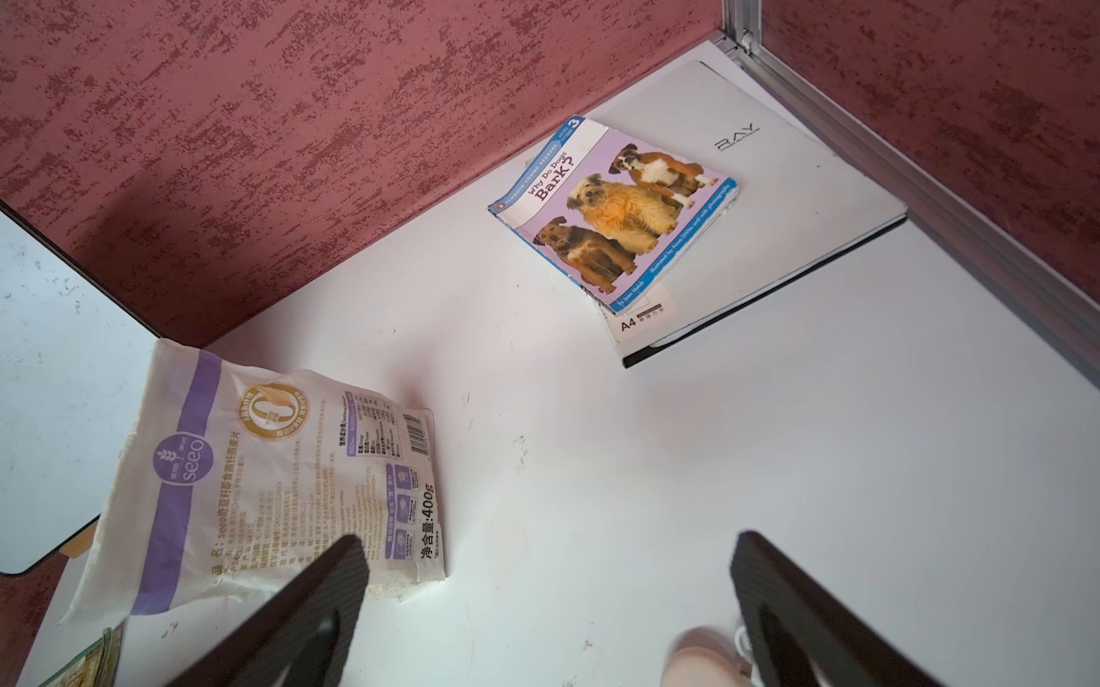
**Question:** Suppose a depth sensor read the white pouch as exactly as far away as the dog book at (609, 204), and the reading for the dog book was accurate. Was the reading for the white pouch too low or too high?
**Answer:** Too high.

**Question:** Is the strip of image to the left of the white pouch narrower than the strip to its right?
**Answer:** Yes.

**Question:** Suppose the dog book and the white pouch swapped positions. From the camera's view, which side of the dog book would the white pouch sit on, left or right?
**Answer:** Right.

